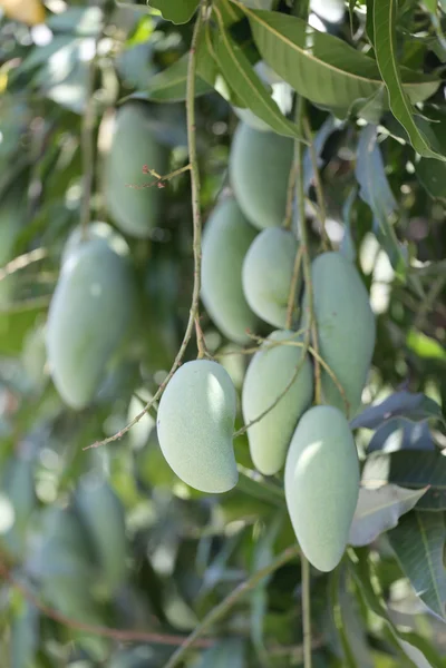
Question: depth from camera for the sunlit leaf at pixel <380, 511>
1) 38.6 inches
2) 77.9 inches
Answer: 1)

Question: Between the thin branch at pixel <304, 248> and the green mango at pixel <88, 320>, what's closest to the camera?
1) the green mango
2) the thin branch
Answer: 2)

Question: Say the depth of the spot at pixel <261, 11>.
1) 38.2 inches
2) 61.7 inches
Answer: 1)

